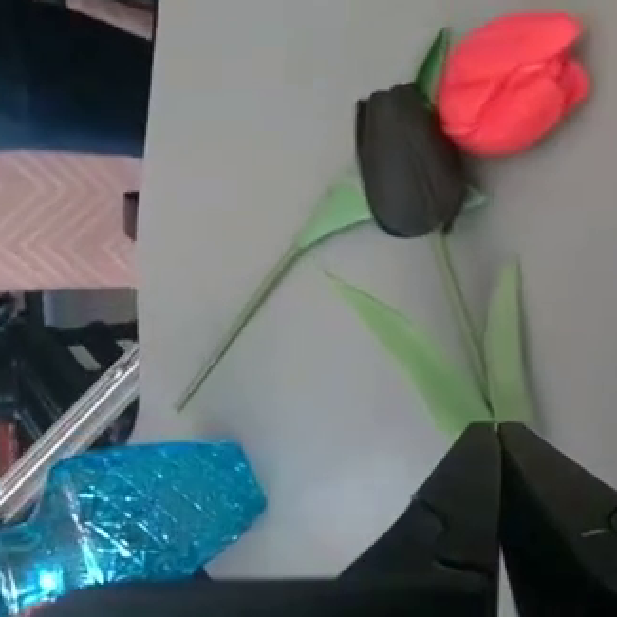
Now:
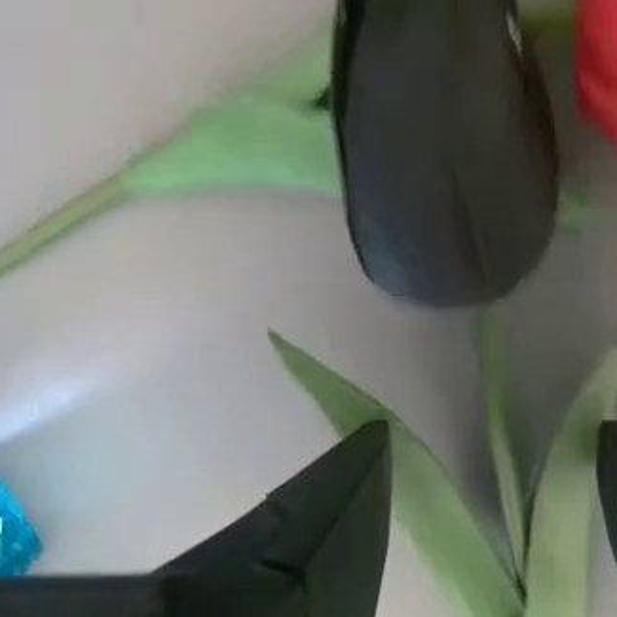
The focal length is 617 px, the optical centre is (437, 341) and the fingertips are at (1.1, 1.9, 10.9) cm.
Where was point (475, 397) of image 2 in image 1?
[446, 298]
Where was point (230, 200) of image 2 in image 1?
[341, 240]
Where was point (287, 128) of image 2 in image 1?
[353, 189]
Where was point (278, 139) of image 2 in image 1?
[351, 194]
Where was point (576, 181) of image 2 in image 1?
[475, 180]
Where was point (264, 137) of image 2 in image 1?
[347, 198]
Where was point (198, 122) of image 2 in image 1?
[323, 200]
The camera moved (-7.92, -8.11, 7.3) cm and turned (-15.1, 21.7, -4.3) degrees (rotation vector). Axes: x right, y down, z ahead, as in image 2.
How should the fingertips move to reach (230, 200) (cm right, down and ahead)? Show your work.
Match in image 1: (341, 240)
Lens distortion: small
Corrected for the turn = (341, 240) rotated by (15.1, -21.7, 4.3) degrees = (66, 9)
Disparity in y = 9 - 200 = -191 px
Pixels from centre = 9 - 341 = -332 px
Depth = (focal length × move down - pixels from centre × move ahead) / disparity = (617 × (-8.11) - (-332) × 7.3) / (-191) = (-5003.87 - (-2423.6)) / (-191) = -2580.27 / (-191) = 13.5 cm
Right of the camera = (x - centre x) × depth / focal length = (230 - 437) × 13.5 / 617 = -4.5 cm
Down from the camera = (y - centre y) × depth / focal length = (200 - 341) × 13.5 / 617 = -3.1 cm
From the fingertips = (right, down, depth) - fingertips = (-4.5, -3.1, 13.5) - (1.1, 1.9, 10.9) = (-5.6, -5.0, 2.6) cm
Is that point where the fingertips would close? no
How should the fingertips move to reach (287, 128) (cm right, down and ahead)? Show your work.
Match in image 1: (353, 189)
Lens distortion: small
Corrected for the turn = (353, 189) rotated by (15.1, -21.7, 4.3) degrees = (82, -58)
Disparity in x = 82 - 287 = -205 px
Pixels from centre = 82 - 437 = -355 px
Depth = (focal length × move right - pixels from centre × move ahead) / disparity = (617 × (-7.92) - (-355) × 7.3) / (-205) = (-4886.64 - (-2591.5)) / (-205) = -2295.14 / (-205) = 11.2 cm
Right of the camera = (x - centre x) × depth / focal length = (287 - 437) × 11.2 / 617 = -2.7 cm
Down from the camera = (y - centre y) × depth / focal length = (128 - 341) × 11.2 / 617 = -3.9 cm
From the fingertips = (right, down, depth) - fingertips = (-2.7, -3.9, 11.2) - (1.1, 1.9, 10.9) = (-3.8, -5.8, 0.3) cm
Is that point where the fingertips would close? no
